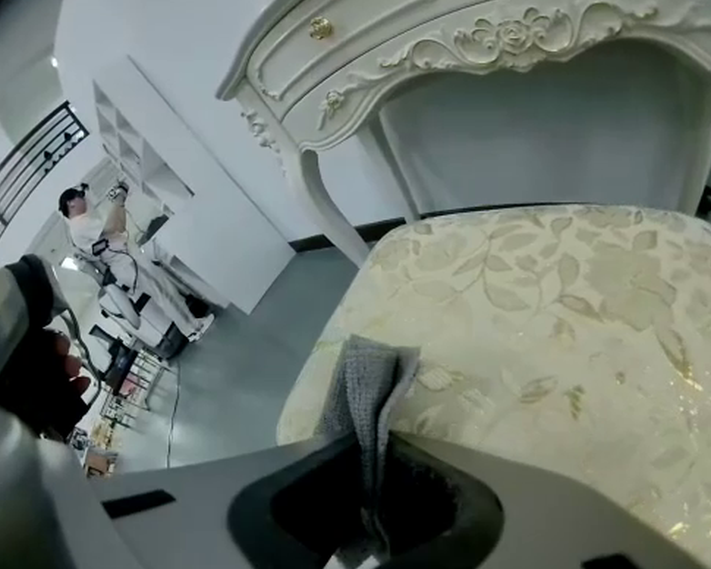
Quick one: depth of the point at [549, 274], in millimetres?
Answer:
The camera is 99 mm from the point at [549, 274].
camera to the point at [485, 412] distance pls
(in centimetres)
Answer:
I'd estimate 7.5 cm.
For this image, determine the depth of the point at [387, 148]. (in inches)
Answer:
Estimated at 27.3 in.
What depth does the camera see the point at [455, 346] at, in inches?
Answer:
Approximately 4.1 in.
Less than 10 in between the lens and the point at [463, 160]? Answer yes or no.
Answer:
no
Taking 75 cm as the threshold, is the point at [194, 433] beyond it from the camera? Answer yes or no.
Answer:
yes
